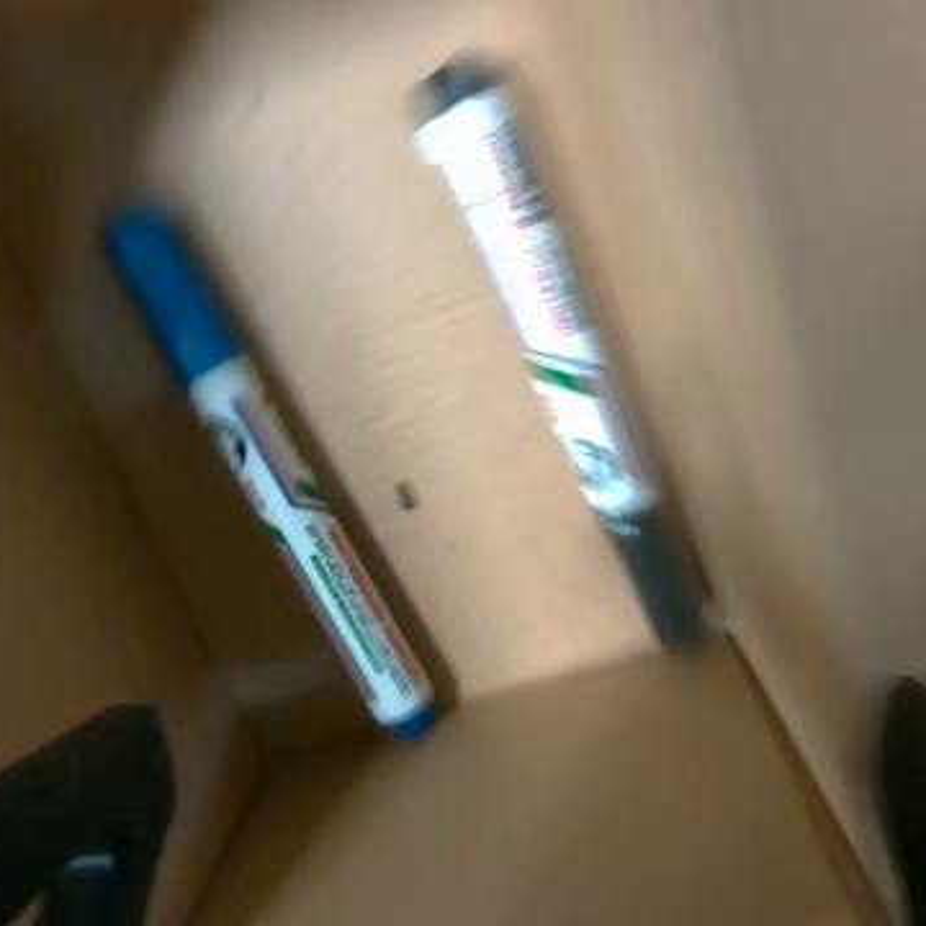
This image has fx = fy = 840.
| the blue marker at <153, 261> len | 14.0 cm |
